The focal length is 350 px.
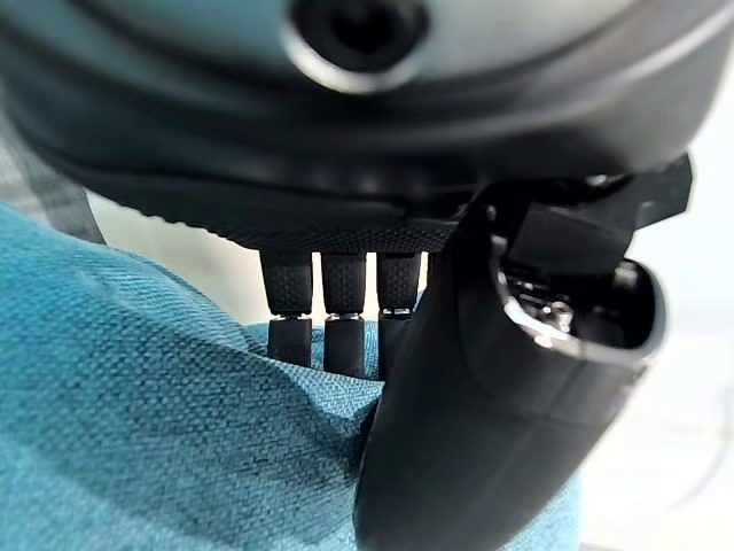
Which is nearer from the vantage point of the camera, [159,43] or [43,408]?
[159,43]

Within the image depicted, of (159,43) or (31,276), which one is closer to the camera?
(159,43)

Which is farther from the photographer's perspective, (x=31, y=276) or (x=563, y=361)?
(x=31, y=276)

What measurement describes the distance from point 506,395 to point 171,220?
0.074m

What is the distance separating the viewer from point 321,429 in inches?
3.60

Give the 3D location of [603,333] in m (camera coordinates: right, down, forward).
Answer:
(0.039, 0.008, 0.063)

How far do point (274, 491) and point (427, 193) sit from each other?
0.269 feet

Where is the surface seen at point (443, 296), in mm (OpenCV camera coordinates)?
(12, 2, 70)

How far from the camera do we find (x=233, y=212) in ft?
0.227

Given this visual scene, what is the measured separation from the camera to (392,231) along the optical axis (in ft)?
0.262

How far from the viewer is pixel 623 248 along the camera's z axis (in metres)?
0.064

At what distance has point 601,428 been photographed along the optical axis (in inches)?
2.55

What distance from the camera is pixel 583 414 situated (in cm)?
6.1

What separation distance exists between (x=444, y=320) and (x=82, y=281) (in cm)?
8.6

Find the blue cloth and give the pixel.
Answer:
(138, 436)

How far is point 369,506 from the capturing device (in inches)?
3.52

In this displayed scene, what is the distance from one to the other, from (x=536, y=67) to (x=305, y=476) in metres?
0.099

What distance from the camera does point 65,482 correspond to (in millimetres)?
73
